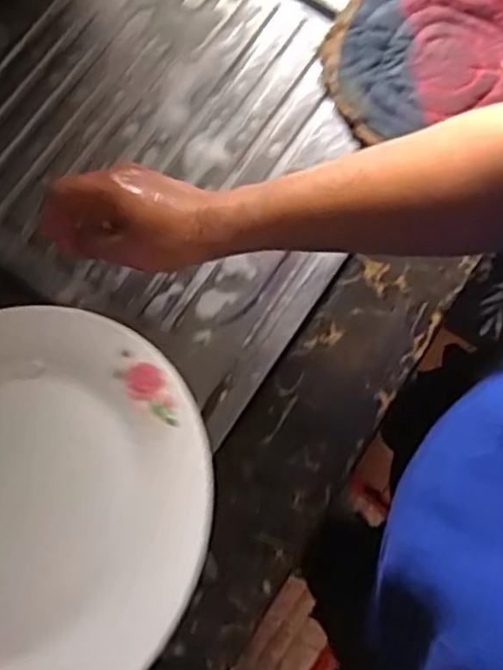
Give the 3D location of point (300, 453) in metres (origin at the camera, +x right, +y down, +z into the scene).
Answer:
(0.038, 0.088, 0.569)

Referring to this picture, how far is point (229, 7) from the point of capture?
60.3 cm

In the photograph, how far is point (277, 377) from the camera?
570 mm

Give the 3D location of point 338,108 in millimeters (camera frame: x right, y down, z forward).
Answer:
(77, -201, 584)

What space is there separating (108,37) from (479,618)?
51.9 cm

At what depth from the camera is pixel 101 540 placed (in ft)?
1.421

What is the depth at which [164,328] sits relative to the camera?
574mm

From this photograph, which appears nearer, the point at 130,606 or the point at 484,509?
the point at 484,509

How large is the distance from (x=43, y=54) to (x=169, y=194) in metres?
0.228

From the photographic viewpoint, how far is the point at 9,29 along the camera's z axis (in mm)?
579

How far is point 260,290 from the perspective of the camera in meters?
0.579

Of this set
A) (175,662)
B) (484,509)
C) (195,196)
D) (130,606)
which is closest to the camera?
(484,509)

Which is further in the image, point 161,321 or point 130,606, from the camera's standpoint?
point 161,321

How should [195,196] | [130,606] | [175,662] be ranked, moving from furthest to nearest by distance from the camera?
[175,662], [195,196], [130,606]

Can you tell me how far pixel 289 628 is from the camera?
4.428 feet

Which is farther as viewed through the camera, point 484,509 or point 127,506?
point 127,506

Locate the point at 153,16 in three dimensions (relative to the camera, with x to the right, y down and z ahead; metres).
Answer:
(-0.088, -0.285, 0.578)

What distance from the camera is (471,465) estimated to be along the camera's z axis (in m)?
0.356

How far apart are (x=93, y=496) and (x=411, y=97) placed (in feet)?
1.332

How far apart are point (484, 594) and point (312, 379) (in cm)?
28.5

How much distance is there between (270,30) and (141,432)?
0.372 meters

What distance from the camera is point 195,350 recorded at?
1.882 feet

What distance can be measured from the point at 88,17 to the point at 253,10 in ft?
0.492
